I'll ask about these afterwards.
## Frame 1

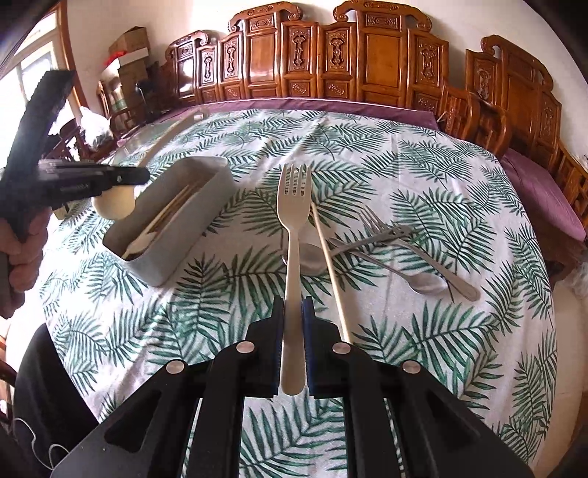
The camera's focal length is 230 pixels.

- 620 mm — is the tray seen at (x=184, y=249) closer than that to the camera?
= yes
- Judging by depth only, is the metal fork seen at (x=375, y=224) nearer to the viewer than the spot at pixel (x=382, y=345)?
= no
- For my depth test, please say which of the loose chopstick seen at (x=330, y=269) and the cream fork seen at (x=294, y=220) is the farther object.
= loose chopstick
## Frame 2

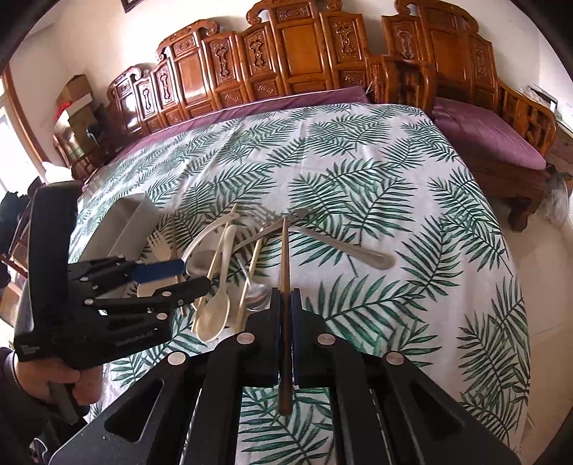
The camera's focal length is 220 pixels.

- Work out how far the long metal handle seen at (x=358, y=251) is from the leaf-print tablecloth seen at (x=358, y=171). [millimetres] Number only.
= 145
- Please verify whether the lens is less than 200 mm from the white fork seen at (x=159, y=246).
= no
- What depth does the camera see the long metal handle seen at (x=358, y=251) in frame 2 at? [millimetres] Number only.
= 224
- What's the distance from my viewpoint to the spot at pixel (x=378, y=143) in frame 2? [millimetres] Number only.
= 347
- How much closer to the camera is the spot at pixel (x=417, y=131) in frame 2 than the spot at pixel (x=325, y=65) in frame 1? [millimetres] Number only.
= 556
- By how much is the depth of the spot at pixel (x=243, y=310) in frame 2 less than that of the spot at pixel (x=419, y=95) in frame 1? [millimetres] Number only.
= 599
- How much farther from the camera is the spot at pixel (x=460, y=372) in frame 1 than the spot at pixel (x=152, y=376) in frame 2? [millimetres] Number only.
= 91
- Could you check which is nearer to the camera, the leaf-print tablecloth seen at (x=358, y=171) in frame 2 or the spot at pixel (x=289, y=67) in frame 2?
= leaf-print tablecloth seen at (x=358, y=171) in frame 2
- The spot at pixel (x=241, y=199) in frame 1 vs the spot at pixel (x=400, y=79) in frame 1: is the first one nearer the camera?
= yes
